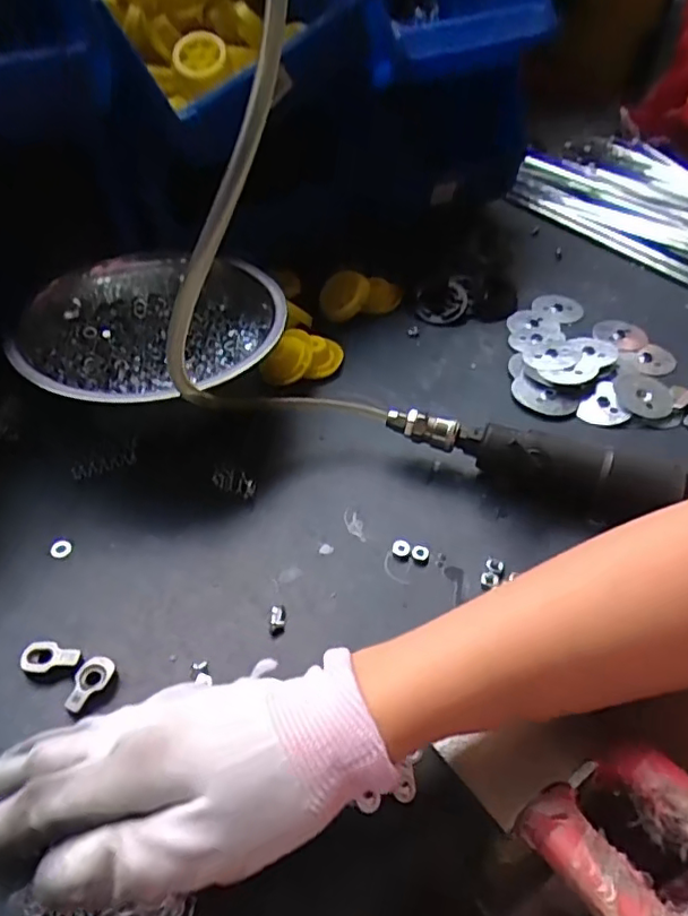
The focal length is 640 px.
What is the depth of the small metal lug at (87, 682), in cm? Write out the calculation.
Endpoints: (64, 707), (111, 660)
Actual size ~ 3.4 cm
Apparent size = sqrt((111 - 64)**2 + (707 - 660)**2) = 66 px
Depth = focal length * actual size / apparent size = 640 * 3.4 / 66 = 33.0 cm
